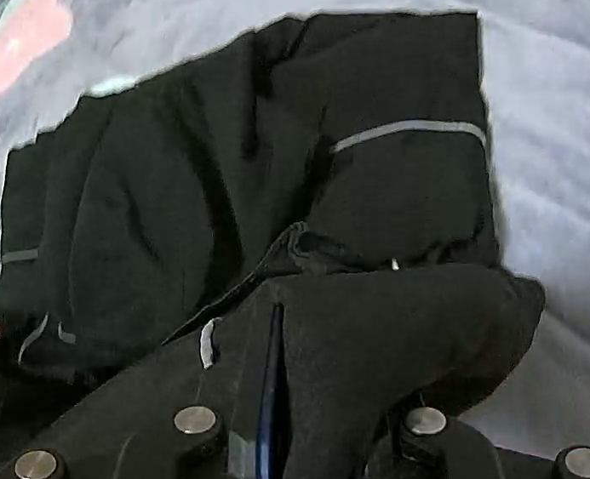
> What's the distance from my viewpoint to pixel (x=329, y=241) (millimeters)?
The estimated depth of pixel (x=329, y=241) from the camera is 345 millimeters.
> Depth estimate for pixel (x=400, y=48), please. Measure in millimeters.
From the viewpoint of this photo, pixel (x=400, y=48) is 433 millimeters away.
> Distance from pixel (x=455, y=134) to pixel (x=400, y=48) (millimeters)?
A string stretched from pixel (x=400, y=48) to pixel (x=455, y=134) would measure 119 millimeters.
